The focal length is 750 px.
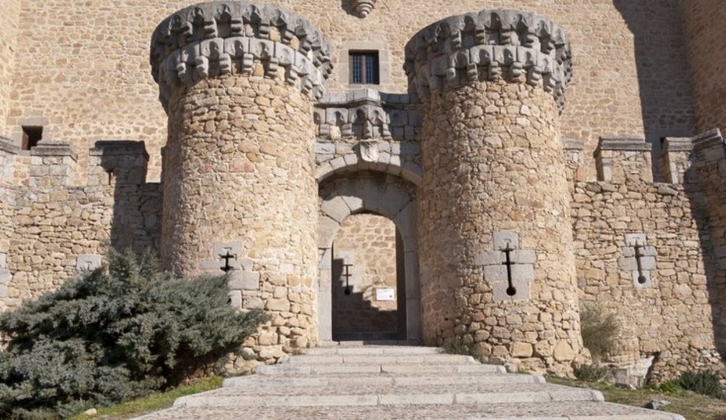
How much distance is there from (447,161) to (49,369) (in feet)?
19.2

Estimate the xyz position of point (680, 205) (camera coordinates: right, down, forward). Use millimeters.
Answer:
(5172, -76, 12273)

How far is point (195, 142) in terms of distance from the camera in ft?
34.1

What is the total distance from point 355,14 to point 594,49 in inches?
246

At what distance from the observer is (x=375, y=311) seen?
15336 mm

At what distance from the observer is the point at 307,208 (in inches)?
425

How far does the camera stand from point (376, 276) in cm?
1584

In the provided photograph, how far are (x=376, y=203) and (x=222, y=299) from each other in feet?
10.8

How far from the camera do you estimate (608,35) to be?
19734 mm

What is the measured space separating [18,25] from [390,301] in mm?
11563

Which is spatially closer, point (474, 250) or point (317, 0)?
point (474, 250)

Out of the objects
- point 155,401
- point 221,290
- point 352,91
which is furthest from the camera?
point 352,91

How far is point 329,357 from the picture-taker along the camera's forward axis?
9430 mm

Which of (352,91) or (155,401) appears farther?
(352,91)

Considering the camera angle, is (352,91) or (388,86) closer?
(352,91)

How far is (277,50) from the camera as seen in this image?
10602 mm

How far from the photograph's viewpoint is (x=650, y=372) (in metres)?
11.6

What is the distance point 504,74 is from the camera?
35.8ft

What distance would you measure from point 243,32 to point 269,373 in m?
4.73

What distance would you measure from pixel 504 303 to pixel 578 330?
3.99 feet

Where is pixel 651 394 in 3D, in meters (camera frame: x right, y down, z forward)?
(3.19, 2.04, 8.35)

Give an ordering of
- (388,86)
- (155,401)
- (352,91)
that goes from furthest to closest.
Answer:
(388,86)
(352,91)
(155,401)

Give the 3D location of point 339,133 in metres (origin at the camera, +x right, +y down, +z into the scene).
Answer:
(-0.36, -1.17, 11.50)
